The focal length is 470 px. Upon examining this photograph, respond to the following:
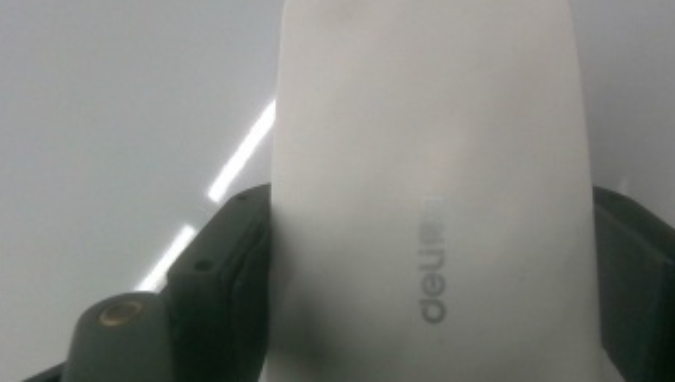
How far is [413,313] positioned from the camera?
83mm

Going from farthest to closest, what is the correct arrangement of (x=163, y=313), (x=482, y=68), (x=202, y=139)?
1. (x=202, y=139)
2. (x=482, y=68)
3. (x=163, y=313)

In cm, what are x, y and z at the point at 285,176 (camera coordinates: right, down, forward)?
(-1.0, -0.3, 9.1)

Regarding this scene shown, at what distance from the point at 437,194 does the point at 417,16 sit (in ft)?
0.121

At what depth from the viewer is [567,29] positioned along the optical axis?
0.090 meters

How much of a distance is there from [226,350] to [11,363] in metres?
0.147

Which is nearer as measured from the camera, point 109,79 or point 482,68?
point 482,68

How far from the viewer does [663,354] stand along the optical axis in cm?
6.6

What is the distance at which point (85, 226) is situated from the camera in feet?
0.574

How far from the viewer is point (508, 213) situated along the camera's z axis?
85 mm

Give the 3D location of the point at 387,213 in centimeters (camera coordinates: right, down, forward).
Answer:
(0.9, 0.4, 8.7)

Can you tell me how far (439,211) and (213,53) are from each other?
121 mm

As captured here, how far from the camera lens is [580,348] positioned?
0.079m

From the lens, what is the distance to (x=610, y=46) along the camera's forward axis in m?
0.130

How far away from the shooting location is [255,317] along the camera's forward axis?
0.081 metres

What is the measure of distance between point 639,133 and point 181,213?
0.149 m

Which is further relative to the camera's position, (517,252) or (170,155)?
(170,155)

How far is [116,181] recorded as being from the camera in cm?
17.5

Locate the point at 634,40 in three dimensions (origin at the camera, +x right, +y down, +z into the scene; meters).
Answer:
(0.088, -0.045, 0.130)

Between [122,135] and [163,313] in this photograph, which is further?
[122,135]

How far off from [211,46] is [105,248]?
81 millimetres

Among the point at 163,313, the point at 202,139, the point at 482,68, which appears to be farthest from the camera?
the point at 202,139

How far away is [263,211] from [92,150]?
0.116 metres
